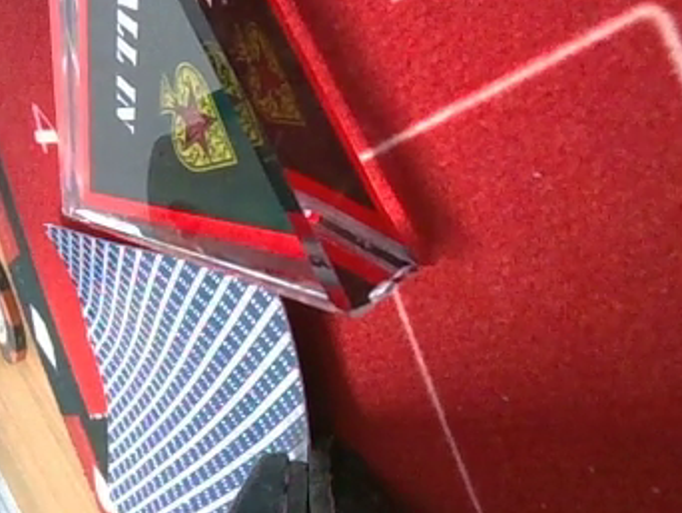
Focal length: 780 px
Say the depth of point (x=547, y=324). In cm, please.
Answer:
6.2
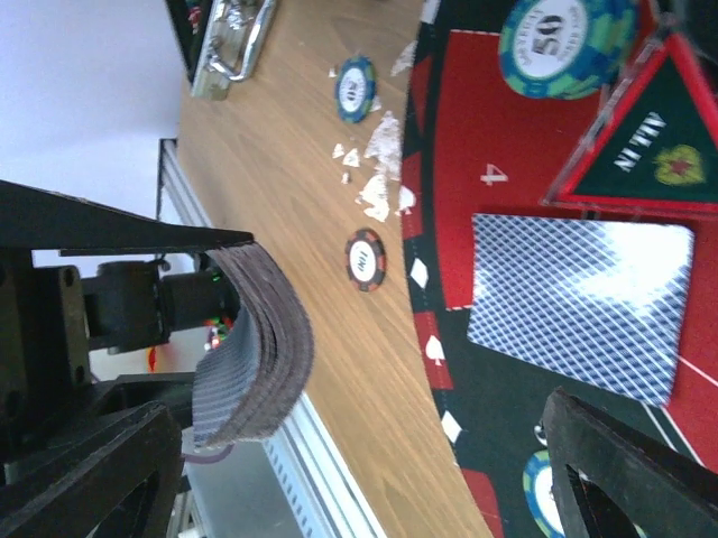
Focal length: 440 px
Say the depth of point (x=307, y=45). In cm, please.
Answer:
31.3
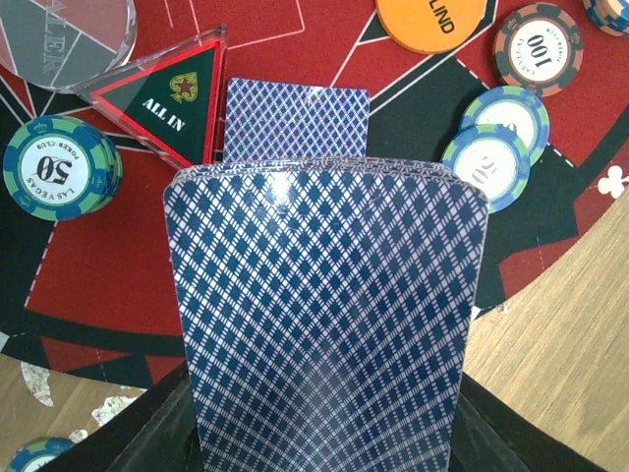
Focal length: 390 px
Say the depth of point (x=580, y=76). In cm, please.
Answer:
17.6
